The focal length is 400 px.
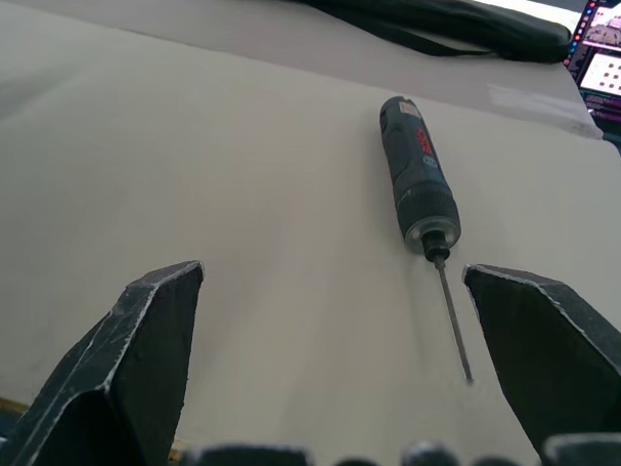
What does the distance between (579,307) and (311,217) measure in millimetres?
217

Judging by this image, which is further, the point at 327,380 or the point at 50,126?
the point at 50,126

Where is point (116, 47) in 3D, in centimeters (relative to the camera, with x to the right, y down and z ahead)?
(-20.7, -19.7, 42.3)

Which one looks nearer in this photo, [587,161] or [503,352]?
[503,352]

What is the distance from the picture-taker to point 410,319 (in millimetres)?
234

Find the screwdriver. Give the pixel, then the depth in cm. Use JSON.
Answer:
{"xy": [417, 175], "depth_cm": 27.5}

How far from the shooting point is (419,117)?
1.123ft

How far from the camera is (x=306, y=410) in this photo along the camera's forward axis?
0.191 metres

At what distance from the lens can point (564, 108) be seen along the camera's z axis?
0.470 m

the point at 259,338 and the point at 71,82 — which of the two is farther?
the point at 71,82

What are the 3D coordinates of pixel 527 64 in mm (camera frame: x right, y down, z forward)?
(303, -235, 554)

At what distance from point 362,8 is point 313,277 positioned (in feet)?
1.596

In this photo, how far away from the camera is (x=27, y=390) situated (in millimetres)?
183

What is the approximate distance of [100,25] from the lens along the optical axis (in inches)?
18.06

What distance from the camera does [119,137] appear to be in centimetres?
31.4

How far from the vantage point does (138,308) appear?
0.071 metres

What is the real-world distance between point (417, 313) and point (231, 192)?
0.150 m

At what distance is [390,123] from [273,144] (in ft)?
0.327
